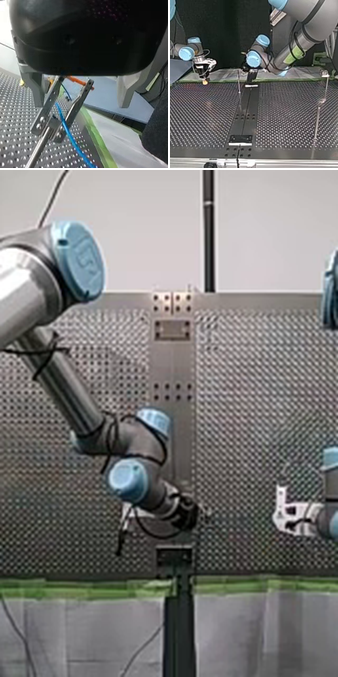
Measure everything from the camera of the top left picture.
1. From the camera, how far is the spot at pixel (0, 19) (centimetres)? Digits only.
115.7
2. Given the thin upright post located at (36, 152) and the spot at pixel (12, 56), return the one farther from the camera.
spot at pixel (12, 56)
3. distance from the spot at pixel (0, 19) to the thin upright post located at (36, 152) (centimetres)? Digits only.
113.9
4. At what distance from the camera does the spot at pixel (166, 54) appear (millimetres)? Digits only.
1323
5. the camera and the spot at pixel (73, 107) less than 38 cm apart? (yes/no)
yes
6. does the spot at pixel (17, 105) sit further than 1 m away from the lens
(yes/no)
no
